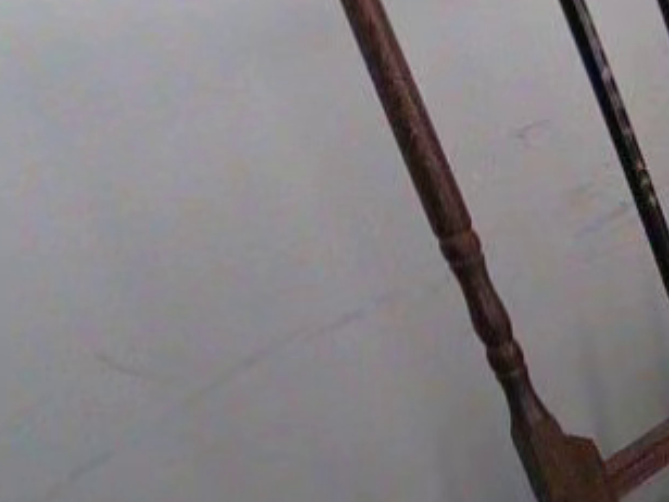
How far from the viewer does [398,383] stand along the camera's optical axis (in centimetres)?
39.0

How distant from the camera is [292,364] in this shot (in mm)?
377

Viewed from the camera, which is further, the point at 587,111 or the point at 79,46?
the point at 587,111

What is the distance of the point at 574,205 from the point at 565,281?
3.7 cm

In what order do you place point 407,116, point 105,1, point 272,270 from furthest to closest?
point 272,270 → point 105,1 → point 407,116

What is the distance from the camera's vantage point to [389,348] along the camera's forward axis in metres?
0.388

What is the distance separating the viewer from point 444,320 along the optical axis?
0.393m

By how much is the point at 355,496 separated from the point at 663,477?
5.57 inches

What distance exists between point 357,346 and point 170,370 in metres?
0.081

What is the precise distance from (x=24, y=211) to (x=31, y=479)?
4.28 inches

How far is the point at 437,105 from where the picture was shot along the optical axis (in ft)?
1.238

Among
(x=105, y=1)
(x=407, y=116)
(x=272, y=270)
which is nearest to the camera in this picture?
(x=407, y=116)

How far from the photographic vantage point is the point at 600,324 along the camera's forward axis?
1.354 feet

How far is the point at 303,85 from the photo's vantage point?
36.3 centimetres

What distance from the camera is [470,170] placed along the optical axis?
385mm

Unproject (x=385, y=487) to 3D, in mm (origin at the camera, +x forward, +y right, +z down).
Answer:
(395, 24, 111)

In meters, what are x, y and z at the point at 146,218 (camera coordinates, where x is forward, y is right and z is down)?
(0.356, -0.074, -0.013)

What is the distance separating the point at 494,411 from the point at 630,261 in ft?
0.332

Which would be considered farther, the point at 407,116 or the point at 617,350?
the point at 617,350

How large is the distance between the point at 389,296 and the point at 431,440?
0.073 m

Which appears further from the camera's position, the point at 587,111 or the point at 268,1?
the point at 587,111

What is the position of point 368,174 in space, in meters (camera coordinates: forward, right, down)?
(0.374, 0.015, -0.033)

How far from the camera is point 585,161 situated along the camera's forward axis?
1.309 feet
